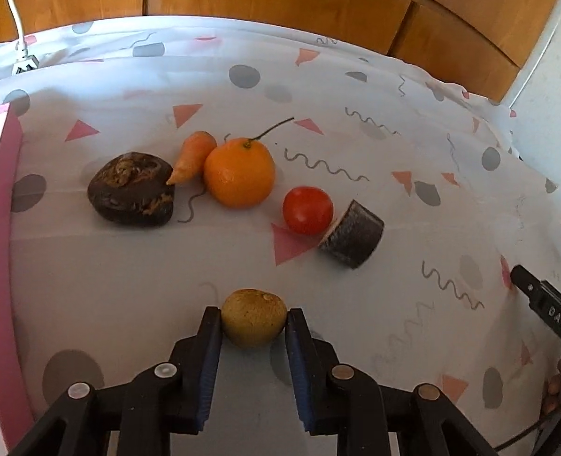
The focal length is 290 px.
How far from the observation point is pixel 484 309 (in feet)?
0.578

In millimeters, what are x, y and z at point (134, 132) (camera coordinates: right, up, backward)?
(-103, 70, -181)

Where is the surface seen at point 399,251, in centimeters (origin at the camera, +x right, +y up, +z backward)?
(8.1, -1.5, -18.3)

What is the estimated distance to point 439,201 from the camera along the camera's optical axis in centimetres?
23.4

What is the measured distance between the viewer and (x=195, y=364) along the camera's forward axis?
0.261 feet

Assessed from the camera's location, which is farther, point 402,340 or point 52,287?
point 402,340

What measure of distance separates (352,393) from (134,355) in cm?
8.8

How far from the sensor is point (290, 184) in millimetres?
191

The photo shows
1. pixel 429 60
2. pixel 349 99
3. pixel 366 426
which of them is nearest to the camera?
pixel 366 426

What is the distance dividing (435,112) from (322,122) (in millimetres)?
200

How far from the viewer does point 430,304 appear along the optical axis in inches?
6.50

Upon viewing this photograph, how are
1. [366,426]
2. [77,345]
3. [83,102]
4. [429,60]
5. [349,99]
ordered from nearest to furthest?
[366,426], [77,345], [83,102], [349,99], [429,60]

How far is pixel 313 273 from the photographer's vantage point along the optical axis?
0.153 m

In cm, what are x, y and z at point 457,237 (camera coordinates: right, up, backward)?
(15.2, -0.6, -21.4)

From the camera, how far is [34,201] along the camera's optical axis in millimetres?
124

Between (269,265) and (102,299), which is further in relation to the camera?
(269,265)

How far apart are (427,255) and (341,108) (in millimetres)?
174

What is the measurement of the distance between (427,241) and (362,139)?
0.113 m

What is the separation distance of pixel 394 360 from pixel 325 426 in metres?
0.086

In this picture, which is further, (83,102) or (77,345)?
(83,102)

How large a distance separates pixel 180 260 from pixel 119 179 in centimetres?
5.1

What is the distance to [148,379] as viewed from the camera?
0.067 metres

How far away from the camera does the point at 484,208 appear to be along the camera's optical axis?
0.261 m
